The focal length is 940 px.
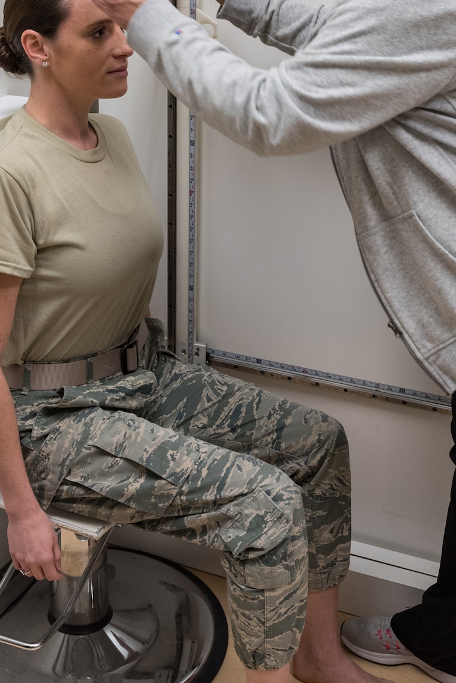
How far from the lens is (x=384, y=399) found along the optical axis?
2042 millimetres

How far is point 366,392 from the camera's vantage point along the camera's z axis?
2045 millimetres

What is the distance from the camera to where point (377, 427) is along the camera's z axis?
2.08 m

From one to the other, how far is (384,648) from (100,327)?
35.1 inches

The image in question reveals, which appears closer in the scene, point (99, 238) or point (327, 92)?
point (327, 92)

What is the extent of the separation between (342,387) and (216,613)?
556 mm

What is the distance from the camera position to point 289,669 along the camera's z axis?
5.82ft

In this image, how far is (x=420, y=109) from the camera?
1.24 m

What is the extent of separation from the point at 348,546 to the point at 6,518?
0.83 metres

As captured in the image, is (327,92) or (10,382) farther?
(10,382)

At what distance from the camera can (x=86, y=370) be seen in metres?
1.67

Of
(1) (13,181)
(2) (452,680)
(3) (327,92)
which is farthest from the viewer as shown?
(2) (452,680)

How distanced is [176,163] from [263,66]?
0.30 m

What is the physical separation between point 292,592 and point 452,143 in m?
0.78

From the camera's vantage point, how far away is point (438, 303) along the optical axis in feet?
4.38

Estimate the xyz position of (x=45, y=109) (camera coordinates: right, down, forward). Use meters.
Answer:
(-0.32, -0.40, 1.61)

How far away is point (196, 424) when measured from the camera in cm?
184

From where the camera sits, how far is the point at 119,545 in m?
2.31

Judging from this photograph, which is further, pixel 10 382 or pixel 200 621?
pixel 200 621

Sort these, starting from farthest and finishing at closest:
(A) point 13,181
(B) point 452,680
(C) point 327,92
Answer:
1. (B) point 452,680
2. (A) point 13,181
3. (C) point 327,92

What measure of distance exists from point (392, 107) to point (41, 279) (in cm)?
66

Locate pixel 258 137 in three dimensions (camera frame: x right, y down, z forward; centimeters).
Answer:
(4, -28, 126)

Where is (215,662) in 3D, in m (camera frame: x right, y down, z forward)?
(-0.03, 0.64, 1.95)
